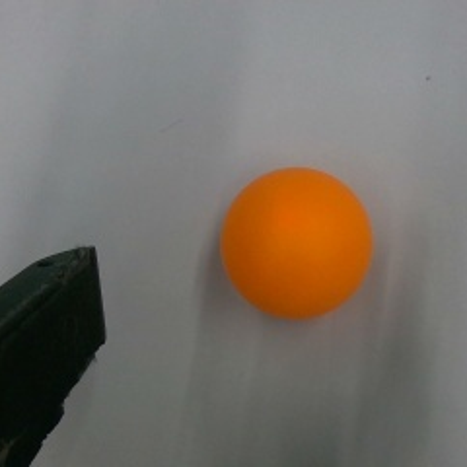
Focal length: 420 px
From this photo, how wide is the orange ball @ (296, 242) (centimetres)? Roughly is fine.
About 4 centimetres.
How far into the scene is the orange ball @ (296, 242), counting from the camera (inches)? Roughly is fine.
Approximately 4 inches.
